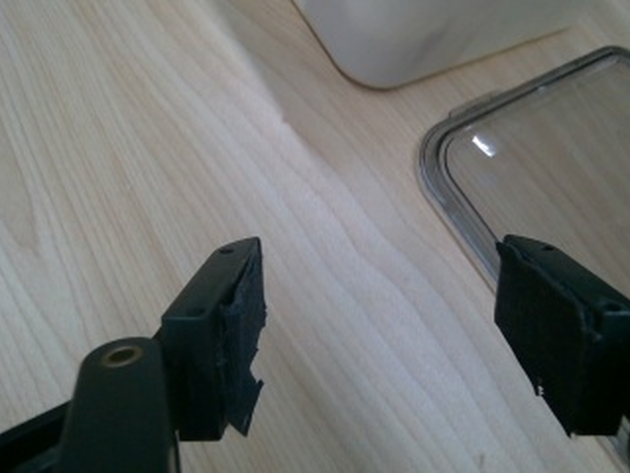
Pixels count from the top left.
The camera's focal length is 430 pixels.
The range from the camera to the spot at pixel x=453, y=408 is 167 mm.
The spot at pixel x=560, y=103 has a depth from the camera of 241 mm.
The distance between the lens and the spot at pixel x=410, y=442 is 160 mm.
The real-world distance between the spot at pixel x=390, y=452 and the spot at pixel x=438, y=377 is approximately 34 mm.
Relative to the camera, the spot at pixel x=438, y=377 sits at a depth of 171 mm.
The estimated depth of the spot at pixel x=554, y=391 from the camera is 74 mm.
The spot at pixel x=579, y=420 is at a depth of 68 mm.
